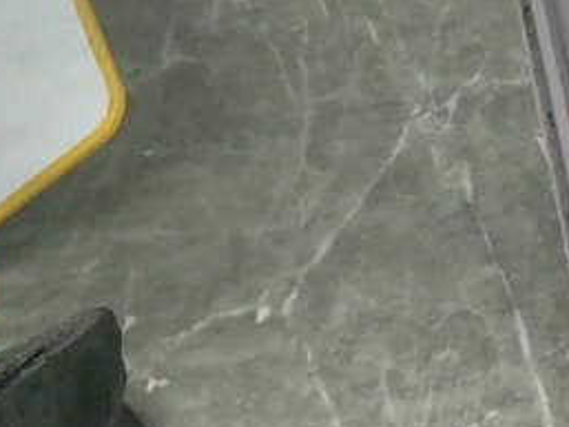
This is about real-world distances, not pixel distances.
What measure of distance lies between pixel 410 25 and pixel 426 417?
11.24 inches

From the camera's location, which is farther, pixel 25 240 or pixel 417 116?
pixel 417 116

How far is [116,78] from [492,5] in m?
0.319

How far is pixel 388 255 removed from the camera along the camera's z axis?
0.545 meters

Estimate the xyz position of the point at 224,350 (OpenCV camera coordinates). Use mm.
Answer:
(-34, 80, 519)

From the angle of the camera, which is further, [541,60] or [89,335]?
[541,60]

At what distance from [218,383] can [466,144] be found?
0.747 feet

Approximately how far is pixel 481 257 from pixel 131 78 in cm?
26.3

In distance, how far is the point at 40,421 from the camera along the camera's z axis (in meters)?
0.125

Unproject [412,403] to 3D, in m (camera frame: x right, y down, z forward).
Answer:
(0.075, 0.111, 0.502)

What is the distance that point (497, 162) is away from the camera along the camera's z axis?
0.575m

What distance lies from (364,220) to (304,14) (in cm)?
16.9

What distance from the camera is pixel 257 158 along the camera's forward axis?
57.8cm

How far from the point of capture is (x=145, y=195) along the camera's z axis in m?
0.566

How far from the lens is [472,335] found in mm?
520

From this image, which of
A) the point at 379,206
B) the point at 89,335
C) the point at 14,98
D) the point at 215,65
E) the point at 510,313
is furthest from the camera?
the point at 215,65

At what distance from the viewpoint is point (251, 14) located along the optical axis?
2.073 feet

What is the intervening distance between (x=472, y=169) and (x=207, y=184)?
174mm

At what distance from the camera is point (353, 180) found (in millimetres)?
570

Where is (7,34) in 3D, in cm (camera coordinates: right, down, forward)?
(-14.4, -9.4, 48.4)

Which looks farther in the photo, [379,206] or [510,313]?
[379,206]

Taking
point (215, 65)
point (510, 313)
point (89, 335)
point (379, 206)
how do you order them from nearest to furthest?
1. point (89, 335)
2. point (510, 313)
3. point (379, 206)
4. point (215, 65)

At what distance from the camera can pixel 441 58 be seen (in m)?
0.614
